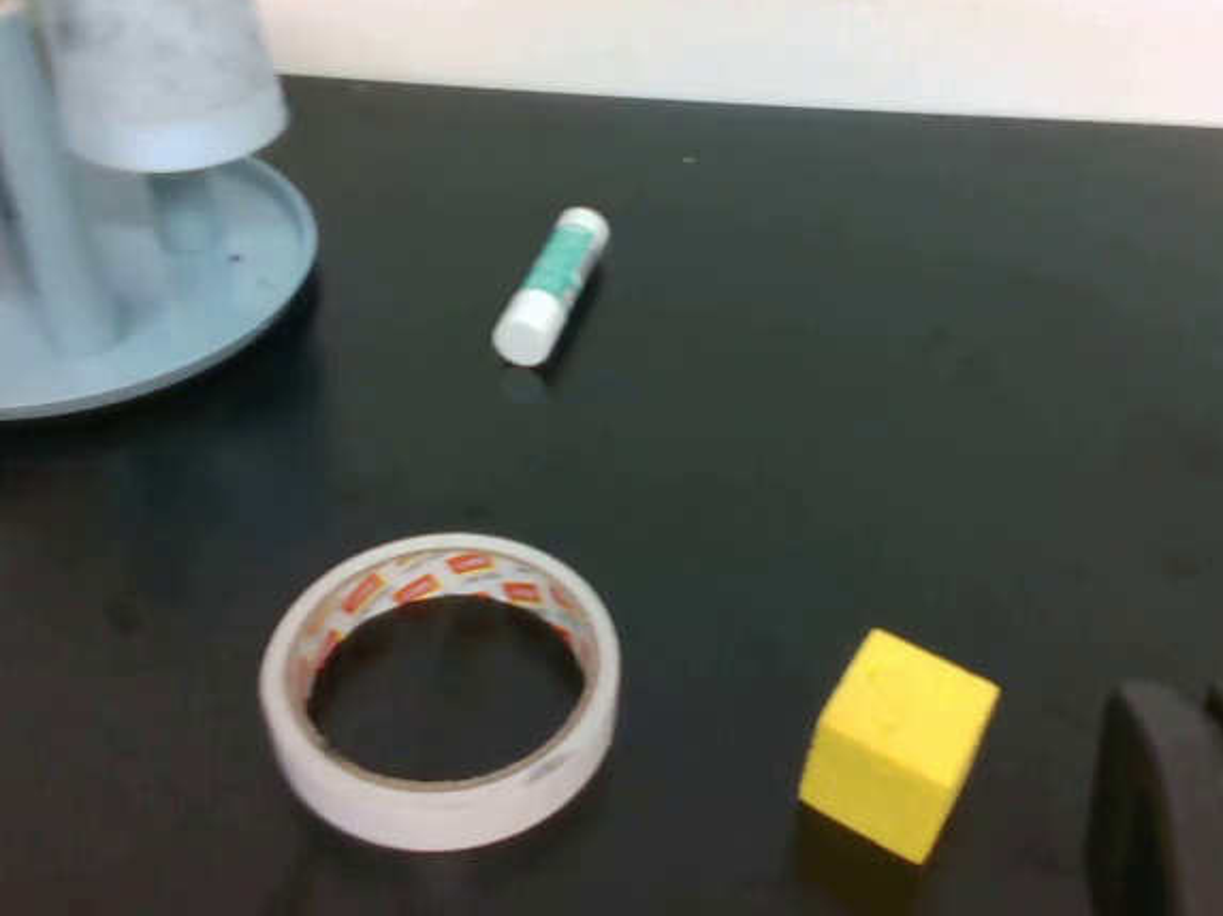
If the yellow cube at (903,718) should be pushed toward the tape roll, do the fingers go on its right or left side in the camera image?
right
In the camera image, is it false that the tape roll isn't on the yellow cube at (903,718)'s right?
no
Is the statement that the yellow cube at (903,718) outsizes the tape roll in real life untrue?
yes
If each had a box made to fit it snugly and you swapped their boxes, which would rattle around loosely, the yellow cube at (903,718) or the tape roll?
the yellow cube
